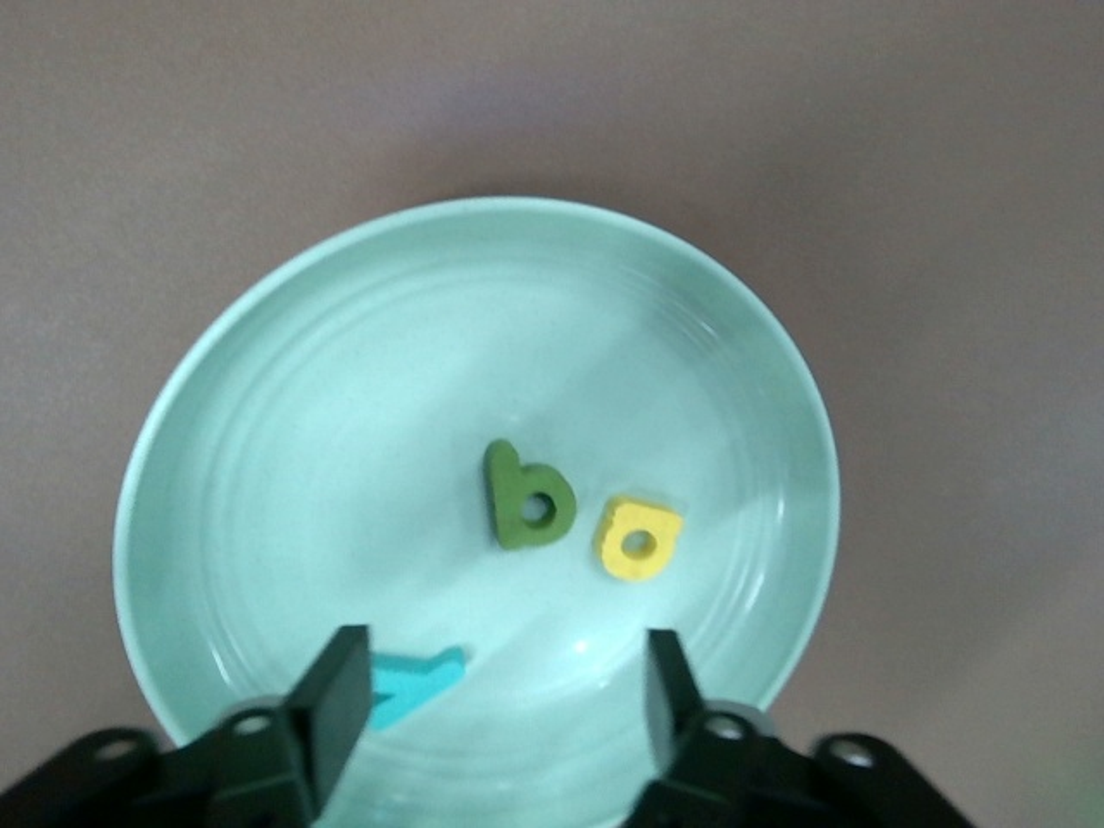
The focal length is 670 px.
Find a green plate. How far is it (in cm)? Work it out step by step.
Location: (311, 432)
Opposite edges: (118, 513), (837, 513)
Apparent size = 837 − 118 = 719 px
Actual size ≈ 19.4 cm
Distance = focal length × actual size / apparent size = 670 × 19.4 / 719 = 18.1 cm
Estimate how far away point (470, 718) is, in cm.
21.8
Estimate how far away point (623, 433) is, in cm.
20.3
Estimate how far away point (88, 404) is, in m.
0.175
